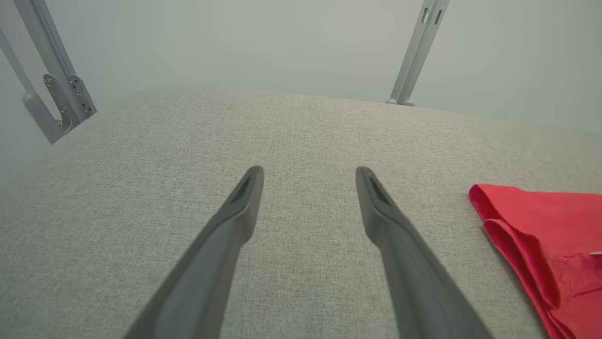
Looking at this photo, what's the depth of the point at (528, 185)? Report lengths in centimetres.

24.7 cm

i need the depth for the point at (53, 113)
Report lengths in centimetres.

61.2 cm

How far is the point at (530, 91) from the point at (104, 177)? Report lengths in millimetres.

1045 mm

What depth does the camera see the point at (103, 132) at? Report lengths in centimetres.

26.0 cm

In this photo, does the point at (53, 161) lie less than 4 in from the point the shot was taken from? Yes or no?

No

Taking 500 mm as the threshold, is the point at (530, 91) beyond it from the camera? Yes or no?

Yes

